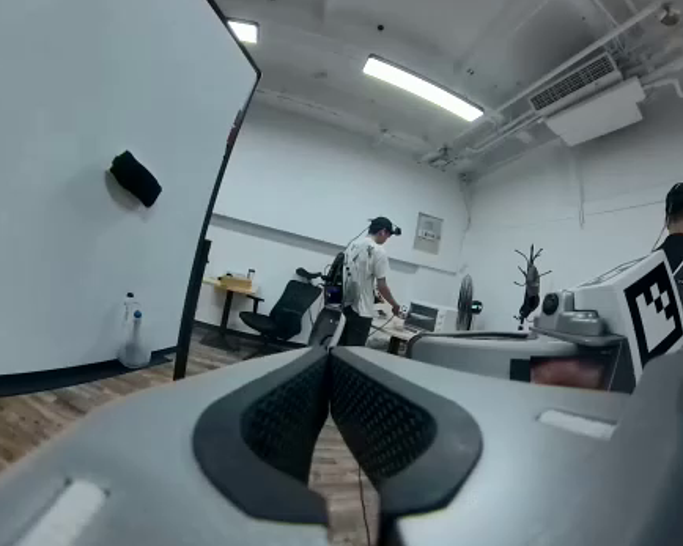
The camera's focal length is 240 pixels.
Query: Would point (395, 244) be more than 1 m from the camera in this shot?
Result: Yes.
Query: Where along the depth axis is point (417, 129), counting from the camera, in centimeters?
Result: About 287.0 cm.
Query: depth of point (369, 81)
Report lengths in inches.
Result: Around 88.2 in.
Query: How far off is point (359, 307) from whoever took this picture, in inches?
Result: 71.7 in, roughly.
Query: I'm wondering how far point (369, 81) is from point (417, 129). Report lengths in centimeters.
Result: My estimate is 101.4 cm.
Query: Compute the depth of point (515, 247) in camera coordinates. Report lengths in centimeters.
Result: Its depth is about 275.8 cm.
